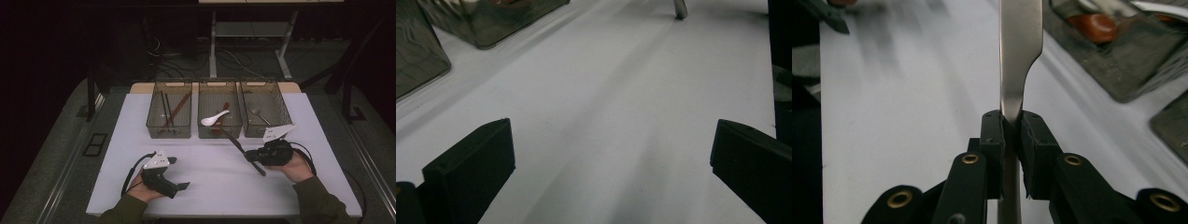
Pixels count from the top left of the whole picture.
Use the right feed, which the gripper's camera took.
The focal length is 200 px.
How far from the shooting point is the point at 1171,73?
164mm

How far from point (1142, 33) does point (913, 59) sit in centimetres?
21.7

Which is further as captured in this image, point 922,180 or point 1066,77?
point 1066,77

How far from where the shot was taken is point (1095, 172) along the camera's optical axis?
0.062 m

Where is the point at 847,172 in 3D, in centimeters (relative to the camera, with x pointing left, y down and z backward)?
(12.4, 5.2, -17.5)

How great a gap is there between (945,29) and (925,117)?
5.04 inches

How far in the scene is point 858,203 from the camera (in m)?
0.160

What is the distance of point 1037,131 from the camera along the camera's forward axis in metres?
0.081

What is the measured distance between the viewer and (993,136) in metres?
0.078

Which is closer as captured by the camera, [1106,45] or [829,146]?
[1106,45]

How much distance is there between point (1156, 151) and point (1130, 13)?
0.103m

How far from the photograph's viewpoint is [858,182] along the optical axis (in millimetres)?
169

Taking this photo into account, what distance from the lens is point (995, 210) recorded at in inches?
5.49

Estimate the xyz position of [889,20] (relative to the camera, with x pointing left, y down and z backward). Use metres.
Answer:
(0.141, -0.128, -0.284)

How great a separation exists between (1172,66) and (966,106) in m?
0.166

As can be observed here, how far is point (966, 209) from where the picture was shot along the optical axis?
4.8 centimetres
